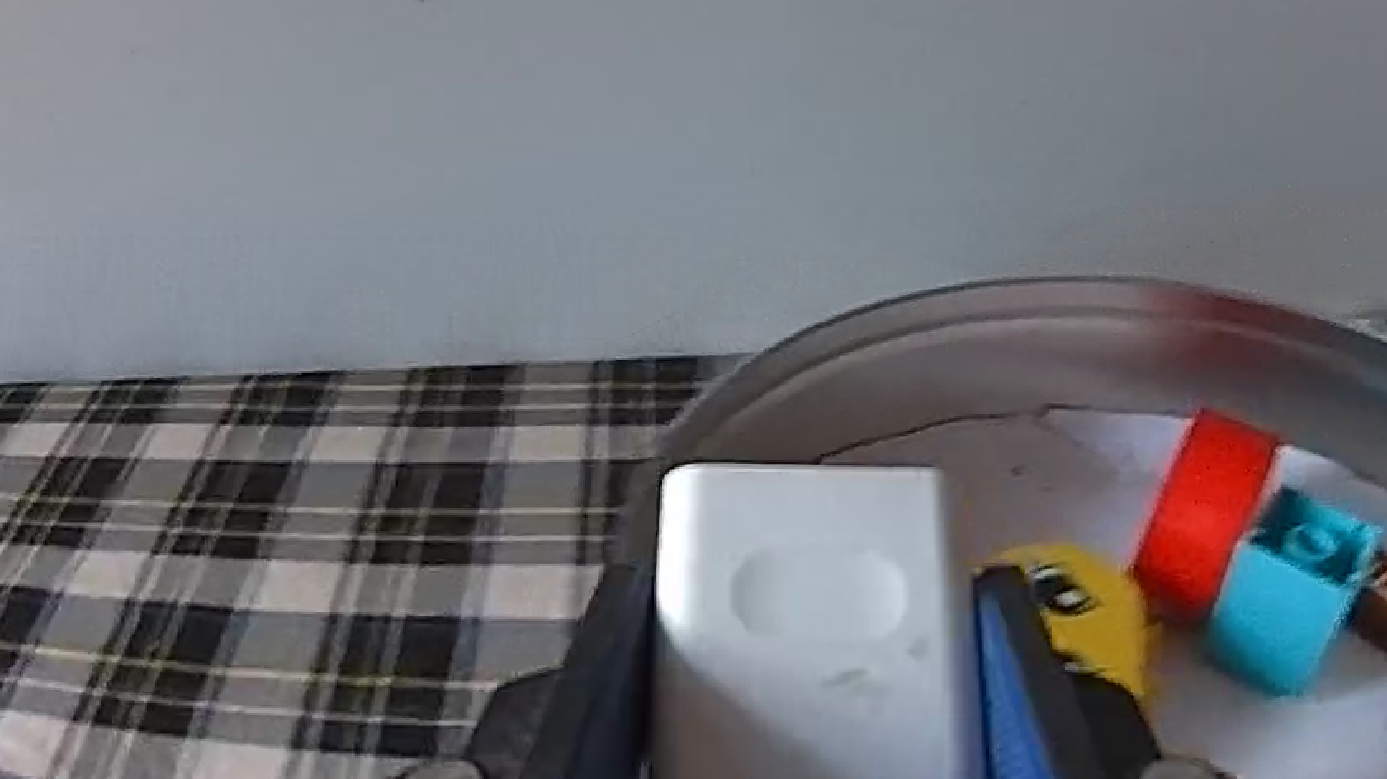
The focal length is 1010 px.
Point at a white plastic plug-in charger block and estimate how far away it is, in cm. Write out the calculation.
Position in the image: (818, 639)
Edges: (654, 666), (976, 666)
Apparent size = 976 - 654 = 322 px
Real size: about 3.5 cm
Depth = focal length * real size / apparent size = 1010 * 3.5 / 322 = 11.0 cm
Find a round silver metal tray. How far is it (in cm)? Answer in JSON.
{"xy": [1386, 408], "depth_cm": 27.8}
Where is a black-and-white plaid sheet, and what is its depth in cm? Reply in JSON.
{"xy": [18, 654], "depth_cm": 21.6}
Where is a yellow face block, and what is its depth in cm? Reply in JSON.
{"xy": [1092, 609], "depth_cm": 21.8}
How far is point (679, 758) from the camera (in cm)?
9.9
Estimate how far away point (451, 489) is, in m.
0.30
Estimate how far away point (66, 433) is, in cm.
30.9
